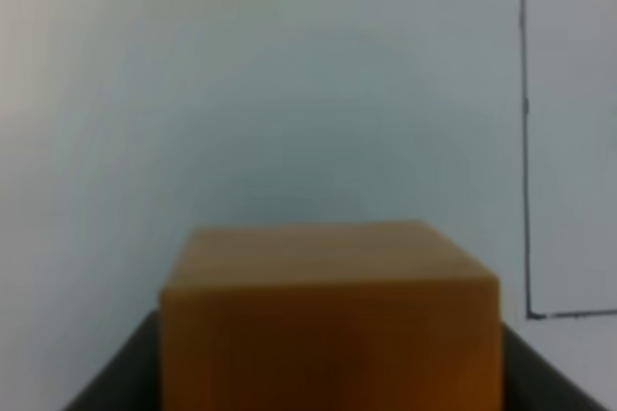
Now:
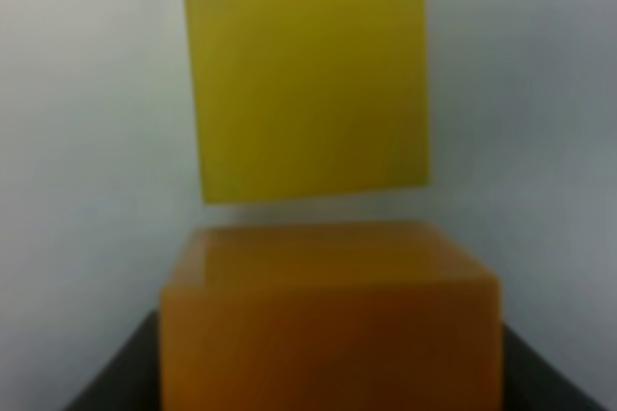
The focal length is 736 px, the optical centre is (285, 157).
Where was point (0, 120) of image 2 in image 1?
out of view
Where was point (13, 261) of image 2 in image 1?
out of view
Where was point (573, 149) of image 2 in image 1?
out of view
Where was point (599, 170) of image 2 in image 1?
out of view
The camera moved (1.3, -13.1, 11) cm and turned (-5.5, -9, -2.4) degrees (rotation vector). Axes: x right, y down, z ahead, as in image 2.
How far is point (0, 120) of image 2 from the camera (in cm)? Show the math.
In image 1: out of view, so can't triangulate
Estimated depth ≈ 15.1 cm
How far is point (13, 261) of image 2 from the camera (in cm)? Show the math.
In image 1: out of view, so can't triangulate
Estimated depth ≈ 15.6 cm
